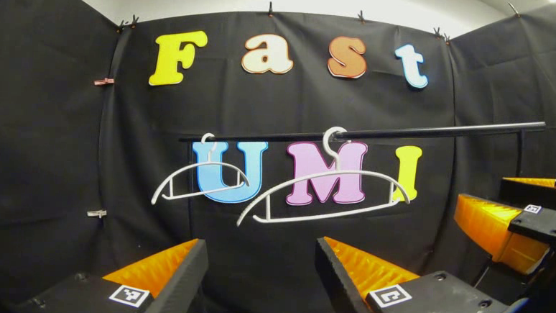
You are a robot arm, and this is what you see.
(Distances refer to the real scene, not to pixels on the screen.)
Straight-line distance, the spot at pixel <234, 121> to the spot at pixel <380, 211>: 0.83 metres.
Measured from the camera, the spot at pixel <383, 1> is 1.11 metres away.
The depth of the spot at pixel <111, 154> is 0.88 metres.
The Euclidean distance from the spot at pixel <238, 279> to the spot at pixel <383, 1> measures 2.10 metres.
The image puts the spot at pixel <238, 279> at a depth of 0.96 metres.
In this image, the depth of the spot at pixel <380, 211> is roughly 0.98 metres.
